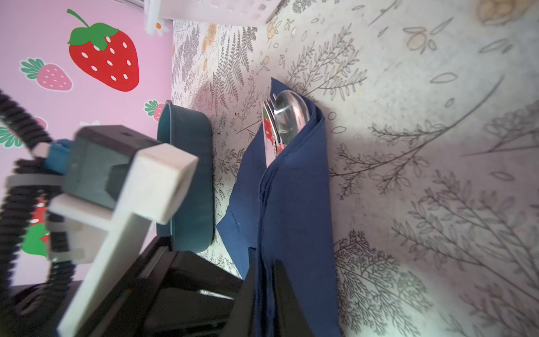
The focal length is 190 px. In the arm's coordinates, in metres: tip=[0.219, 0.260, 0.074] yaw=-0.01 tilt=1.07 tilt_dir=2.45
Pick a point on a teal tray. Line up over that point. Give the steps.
Teal tray: pixel (198, 197)
Spot straight below the gripper: (325, 253)
Error right in the picture ≈ -0.211 m
Error up in the picture ≈ 0.028 m
Picture right, in the arm's axes = (cos(yaw), sin(yaw)) = (cos(-0.01), sin(-0.01)) = (1.000, -0.010)
Picture up, in the arm's axes = (-sin(yaw), cos(yaw)) = (0.010, 1.000)
Move = error right * picture right + error up * picture up = -0.211 * (1.000, -0.010) + 0.028 * (0.010, 1.000) = (-0.211, 0.030) m
Goal = tip + move = (0.219, 0.260) + (-0.211, 0.030) = (0.008, 0.290) m
Distance to move = sqrt((-0.211)^2 + 0.030^2) = 0.213 m
Already lined up (within 0.02 m)? 0.213 >= 0.02, so no
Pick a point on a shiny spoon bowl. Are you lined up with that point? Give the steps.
Shiny spoon bowl: pixel (291, 117)
Spot straight below the gripper: (325, 253)
Error right in the picture ≈ -0.026 m
Error up in the picture ≈ 0.092 m
Picture right, in the arm's axes = (cos(yaw), sin(yaw)) = (cos(-0.01), sin(-0.01)) = (1.000, -0.010)
Picture up, in the arm's axes = (-sin(yaw), cos(yaw)) = (0.010, 1.000)
Move = error right * picture right + error up * picture up = -0.026 * (1.000, -0.010) + 0.092 * (0.010, 1.000) = (-0.025, 0.092) m
Goal = tip + move = (0.219, 0.260) + (-0.025, 0.092) = (0.194, 0.352) m
Distance to move = sqrt((-0.025)^2 + 0.092^2) = 0.095 m
Lined up (within 0.02 m)? 0.095 >= 0.02, so no
